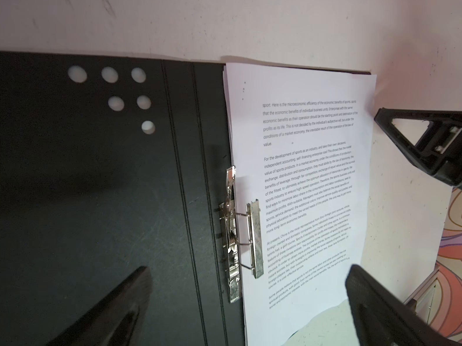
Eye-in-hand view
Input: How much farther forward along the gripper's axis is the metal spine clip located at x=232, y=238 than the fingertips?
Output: 2.6 inches
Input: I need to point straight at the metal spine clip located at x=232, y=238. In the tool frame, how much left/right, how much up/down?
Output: left: 0.4 inches and down: 1.6 inches
